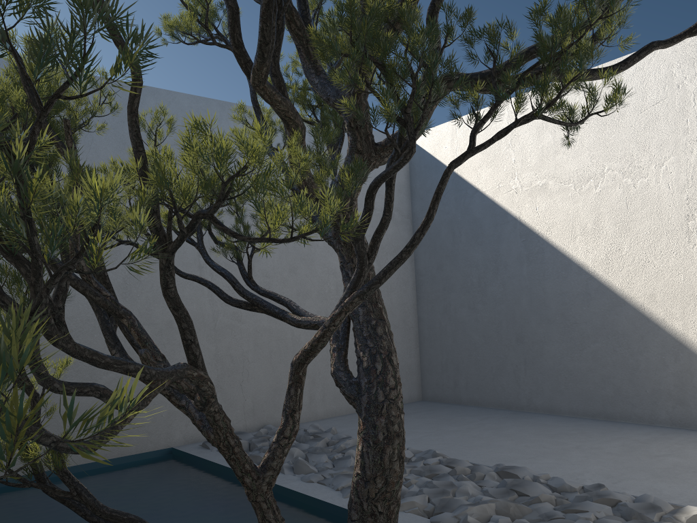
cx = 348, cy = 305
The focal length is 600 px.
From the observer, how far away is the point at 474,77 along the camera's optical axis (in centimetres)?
171

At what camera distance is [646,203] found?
4.41m

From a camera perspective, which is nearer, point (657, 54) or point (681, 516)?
point (681, 516)

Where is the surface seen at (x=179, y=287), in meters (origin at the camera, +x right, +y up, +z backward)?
(-1.31, 0.14, -4.67)

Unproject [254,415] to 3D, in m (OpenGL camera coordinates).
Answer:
(-0.79, -0.92, -5.02)

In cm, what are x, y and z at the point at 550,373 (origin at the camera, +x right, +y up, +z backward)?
(170, -58, -508)

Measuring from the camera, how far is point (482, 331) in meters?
5.62

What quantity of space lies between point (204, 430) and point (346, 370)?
56cm

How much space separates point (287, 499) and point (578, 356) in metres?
2.79

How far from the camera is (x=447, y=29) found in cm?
151

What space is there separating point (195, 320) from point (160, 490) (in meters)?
1.52

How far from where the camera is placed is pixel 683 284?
4.23 m

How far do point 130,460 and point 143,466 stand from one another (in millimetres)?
226

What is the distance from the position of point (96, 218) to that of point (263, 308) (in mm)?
1640

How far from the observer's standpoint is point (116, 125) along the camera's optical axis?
4420 millimetres

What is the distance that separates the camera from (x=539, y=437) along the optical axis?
423cm

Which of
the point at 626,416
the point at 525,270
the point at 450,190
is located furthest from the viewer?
the point at 450,190

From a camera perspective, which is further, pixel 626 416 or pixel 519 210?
pixel 519 210

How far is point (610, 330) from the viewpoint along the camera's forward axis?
466 centimetres

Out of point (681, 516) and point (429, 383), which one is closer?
point (681, 516)

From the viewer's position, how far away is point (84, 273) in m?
0.63

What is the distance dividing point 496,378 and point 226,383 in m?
2.43

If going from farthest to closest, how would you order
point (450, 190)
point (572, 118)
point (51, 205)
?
point (450, 190) → point (572, 118) → point (51, 205)
